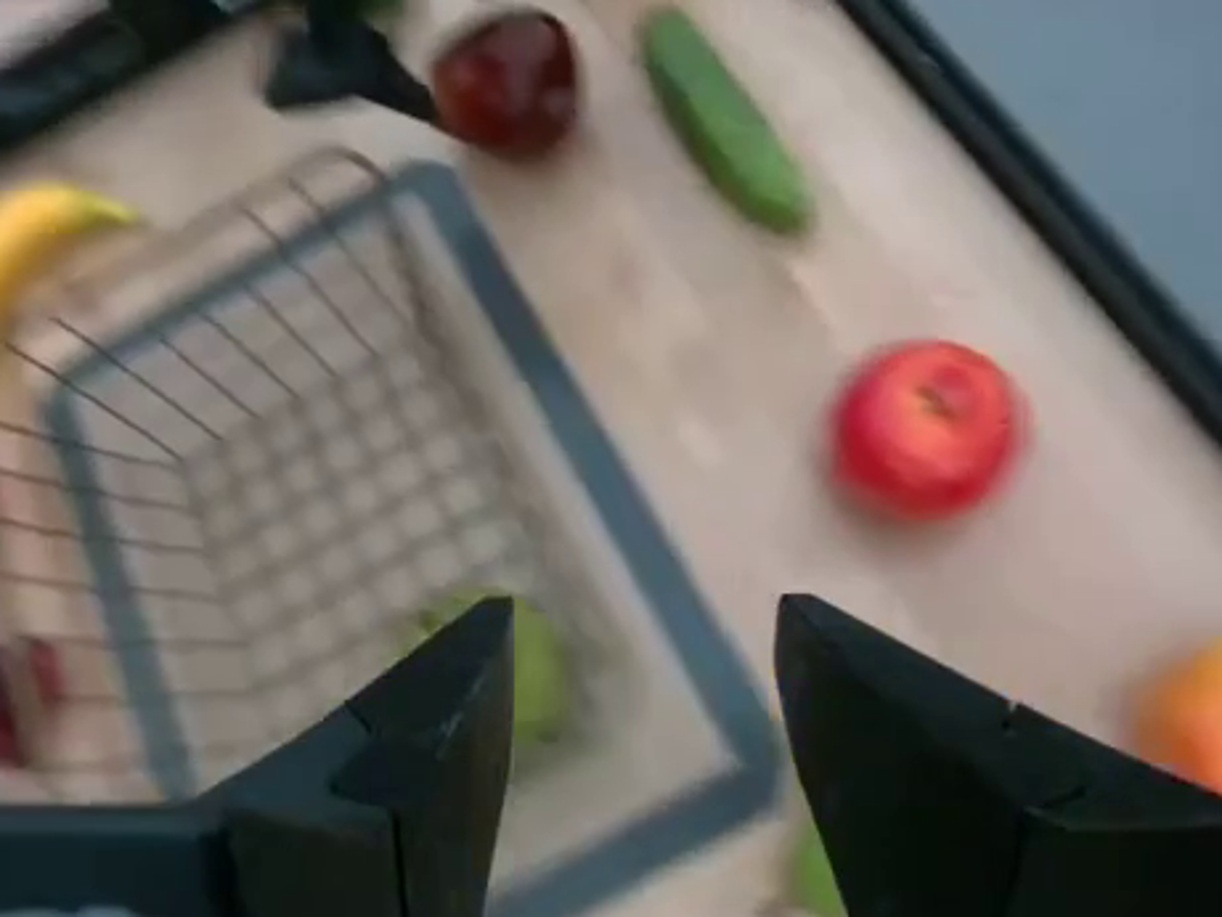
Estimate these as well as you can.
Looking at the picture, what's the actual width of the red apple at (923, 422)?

7.1 centimetres

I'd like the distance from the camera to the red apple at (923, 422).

34.4 centimetres

